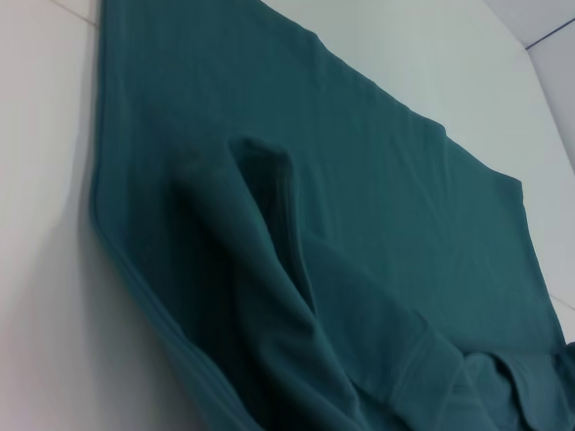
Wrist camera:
From where the picture was taken, pixel column 466, row 1 is about 95.2 cm away.
Pixel column 271, row 78 and pixel column 466, row 1 are 65.8 cm apart.
Pixel column 396, row 417 appears at a camera distance of 32.3 cm.
The estimated depth of pixel column 200, row 280 from the camera is 28.5 cm.
Pixel column 271, row 78 appears at a camera distance of 41.5 cm.
